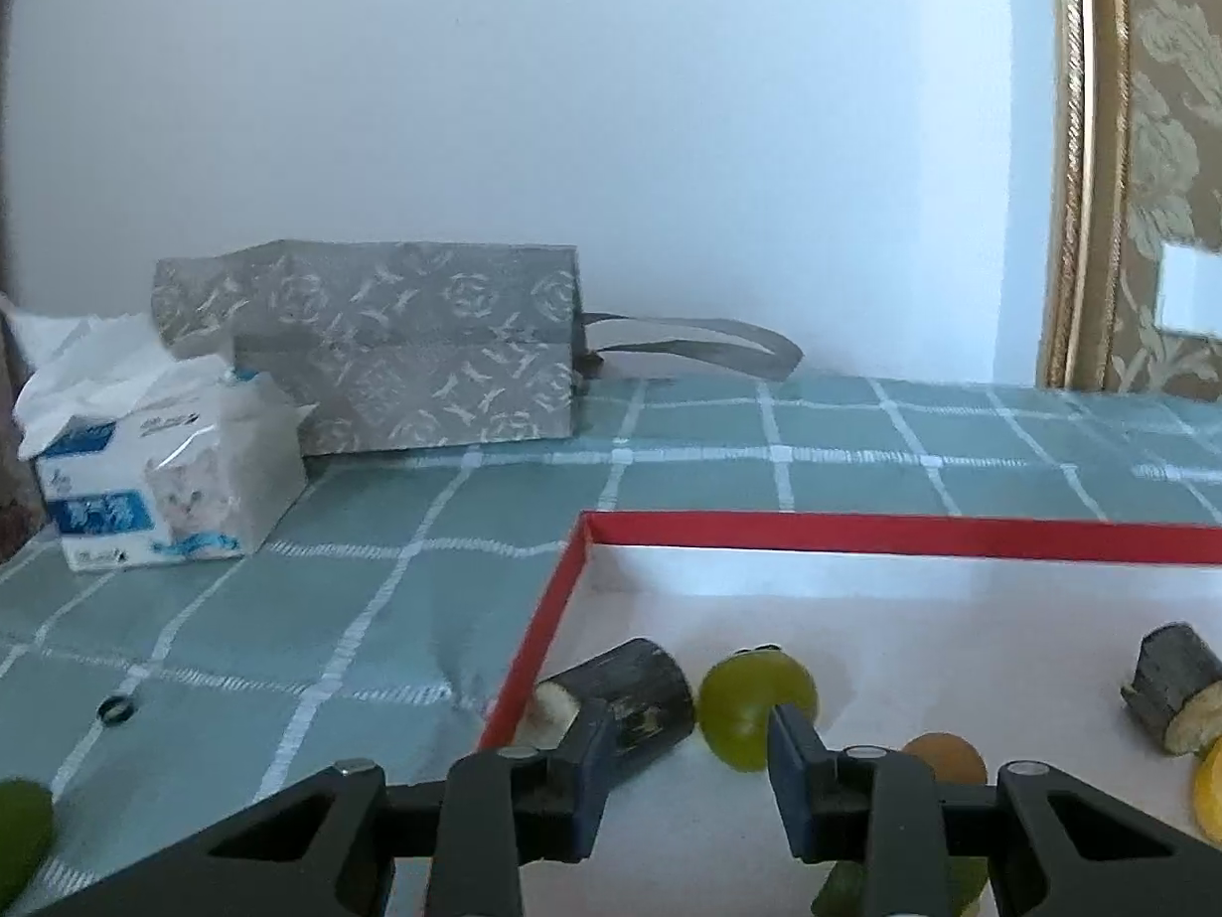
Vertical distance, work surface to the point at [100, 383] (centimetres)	9.7
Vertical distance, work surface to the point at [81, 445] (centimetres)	7.0
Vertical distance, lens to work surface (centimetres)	16.6
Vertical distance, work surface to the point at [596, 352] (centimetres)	2.4
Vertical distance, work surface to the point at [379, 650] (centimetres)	0.0
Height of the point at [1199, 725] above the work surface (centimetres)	1.8
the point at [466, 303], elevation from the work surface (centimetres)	8.9
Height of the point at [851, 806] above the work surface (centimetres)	8.7
